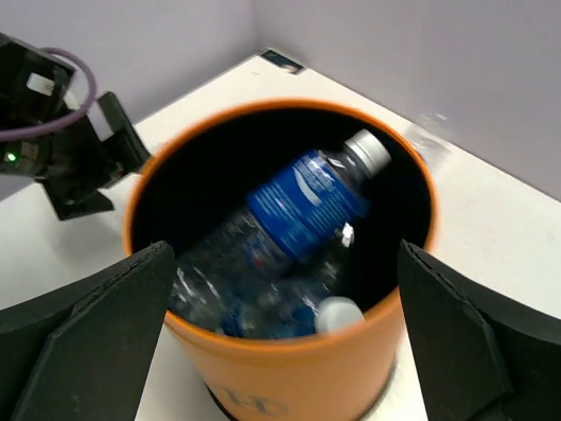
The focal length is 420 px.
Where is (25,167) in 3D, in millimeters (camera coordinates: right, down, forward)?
(-236, -40, 394)

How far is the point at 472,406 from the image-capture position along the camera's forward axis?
0.084 metres

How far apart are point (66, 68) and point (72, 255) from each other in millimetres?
311

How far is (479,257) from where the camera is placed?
54.1 centimetres

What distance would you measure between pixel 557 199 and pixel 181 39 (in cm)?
70.0

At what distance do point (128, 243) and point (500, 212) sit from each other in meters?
0.516

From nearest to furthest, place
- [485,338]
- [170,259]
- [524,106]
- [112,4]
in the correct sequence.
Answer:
[485,338], [170,259], [524,106], [112,4]

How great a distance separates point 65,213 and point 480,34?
0.578 meters

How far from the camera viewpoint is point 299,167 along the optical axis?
12.74 inches

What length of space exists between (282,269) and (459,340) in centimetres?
24.1

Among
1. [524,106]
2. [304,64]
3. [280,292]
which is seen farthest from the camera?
[304,64]

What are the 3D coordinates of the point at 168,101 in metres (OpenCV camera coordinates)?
(-0.225, -0.219, 0.843)

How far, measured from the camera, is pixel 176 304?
31.8 cm

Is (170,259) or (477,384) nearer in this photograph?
(477,384)

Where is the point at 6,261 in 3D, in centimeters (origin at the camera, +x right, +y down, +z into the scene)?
(-38.6, 7.2, 60.2)

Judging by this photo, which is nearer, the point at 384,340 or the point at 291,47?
the point at 384,340

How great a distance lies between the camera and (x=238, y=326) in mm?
318

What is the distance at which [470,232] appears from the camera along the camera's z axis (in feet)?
1.857

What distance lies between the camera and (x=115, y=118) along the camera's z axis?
1.590 feet

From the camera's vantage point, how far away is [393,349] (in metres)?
0.334

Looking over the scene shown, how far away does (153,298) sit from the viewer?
0.132 metres

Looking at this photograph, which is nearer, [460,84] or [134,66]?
[460,84]

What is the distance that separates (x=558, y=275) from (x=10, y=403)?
604 millimetres
